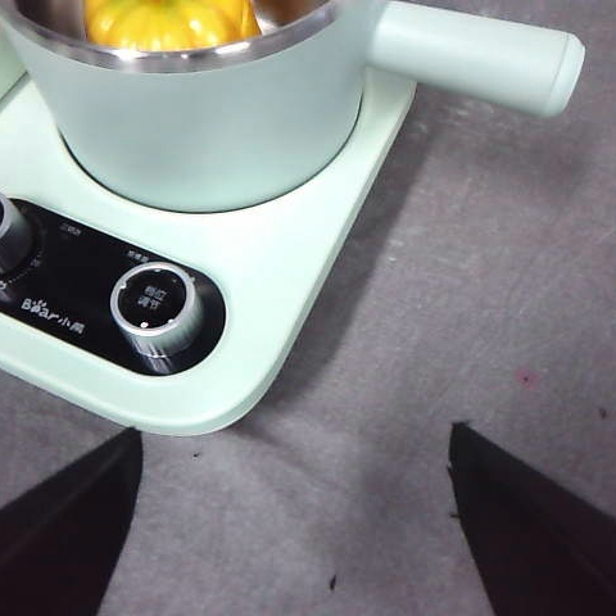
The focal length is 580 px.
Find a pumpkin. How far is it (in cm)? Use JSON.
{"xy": [172, 22], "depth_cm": 25.0}
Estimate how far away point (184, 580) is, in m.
0.25
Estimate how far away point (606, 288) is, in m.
0.31
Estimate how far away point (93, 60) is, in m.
0.19
